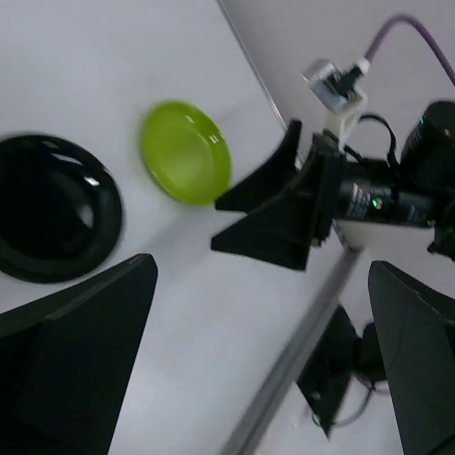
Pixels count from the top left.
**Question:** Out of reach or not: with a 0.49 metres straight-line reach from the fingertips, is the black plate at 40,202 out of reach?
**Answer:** No

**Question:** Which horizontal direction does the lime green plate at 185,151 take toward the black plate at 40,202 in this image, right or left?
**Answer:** Left

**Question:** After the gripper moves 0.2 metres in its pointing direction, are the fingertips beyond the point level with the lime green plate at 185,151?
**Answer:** No

